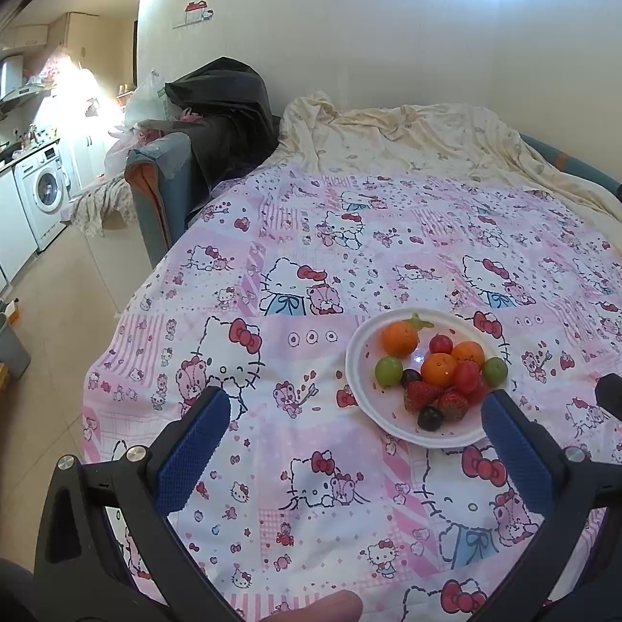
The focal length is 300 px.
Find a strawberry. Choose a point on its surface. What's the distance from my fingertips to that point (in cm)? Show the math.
Where the fingertips would meet: pixel (354, 382), depth ~ 13.1 cm
Strawberry: pixel (418, 395), depth ~ 29.1 cm
Ahead = object depth - fingertip depth = 29.1 - 13.1 = 16.0 cm
Right of the fingertips ~ 6.6 cm
Down from the fingertips ~ 5.8 cm
Distance = sqrt(ahead**2 + right**2 + down**2) = sqrt(16.0**2 + 6.6**2 + 5.8**2) = 18.3 cm
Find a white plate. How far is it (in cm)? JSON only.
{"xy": [381, 403], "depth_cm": 30.3}
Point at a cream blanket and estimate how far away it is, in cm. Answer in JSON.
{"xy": [455, 140], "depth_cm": 121.7}
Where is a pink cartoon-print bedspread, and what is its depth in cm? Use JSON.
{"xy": [305, 503], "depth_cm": 20.6}
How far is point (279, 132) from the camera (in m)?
1.098
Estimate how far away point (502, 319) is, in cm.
39.3
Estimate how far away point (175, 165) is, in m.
0.420
